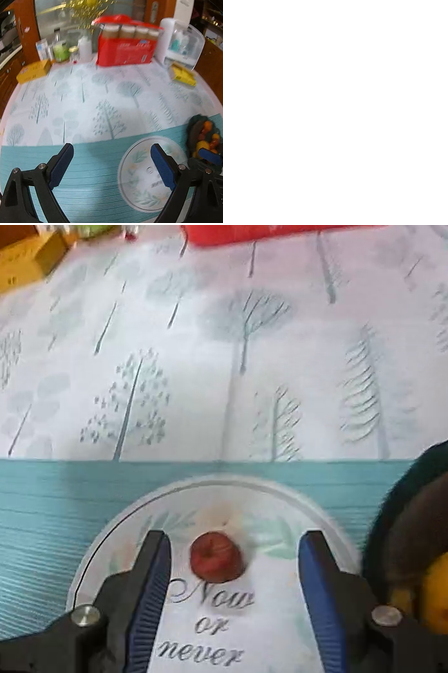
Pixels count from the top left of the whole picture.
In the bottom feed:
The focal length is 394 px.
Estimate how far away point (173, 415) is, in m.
0.324
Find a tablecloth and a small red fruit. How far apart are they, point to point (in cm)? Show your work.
Tablecloth: pixel (207, 639), depth ≈ 21.8 cm
Small red fruit: pixel (215, 556), depth ≈ 22.1 cm
Gap across the image ≈ 5.5 cm
Depth gap = 22.1 - 21.8 = 0.3 cm
Straight-line distance = √(gap across the image² + depth gap²) = √(5.5² + 0.3²) = 5.5 cm
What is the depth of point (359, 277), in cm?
38.4
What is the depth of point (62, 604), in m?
0.246
